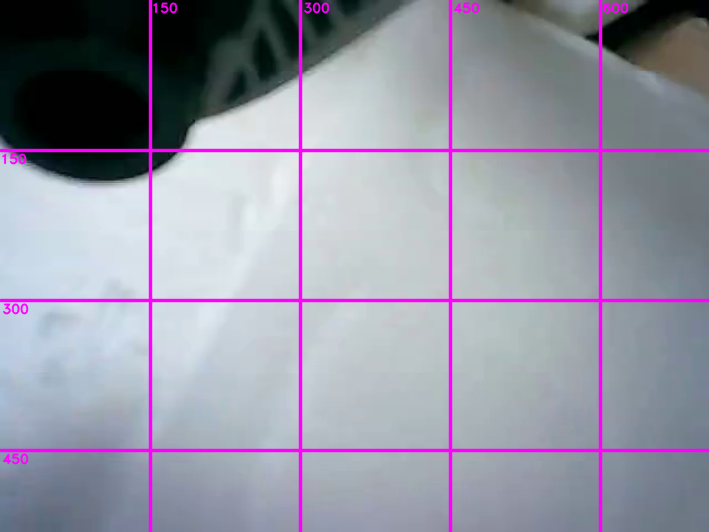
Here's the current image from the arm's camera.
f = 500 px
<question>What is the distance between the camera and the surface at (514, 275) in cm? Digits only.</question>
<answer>19.7</answer>
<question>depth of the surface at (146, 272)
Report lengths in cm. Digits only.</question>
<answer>19.9</answer>
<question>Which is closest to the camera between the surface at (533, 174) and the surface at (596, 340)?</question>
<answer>surface at (533, 174)</answer>
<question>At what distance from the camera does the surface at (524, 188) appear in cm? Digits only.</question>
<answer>18.3</answer>
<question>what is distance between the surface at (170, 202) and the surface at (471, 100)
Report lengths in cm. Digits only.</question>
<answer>11.5</answer>
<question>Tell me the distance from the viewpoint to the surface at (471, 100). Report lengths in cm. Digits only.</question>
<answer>17.1</answer>
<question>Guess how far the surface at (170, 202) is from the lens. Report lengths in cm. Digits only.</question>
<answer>18.8</answer>
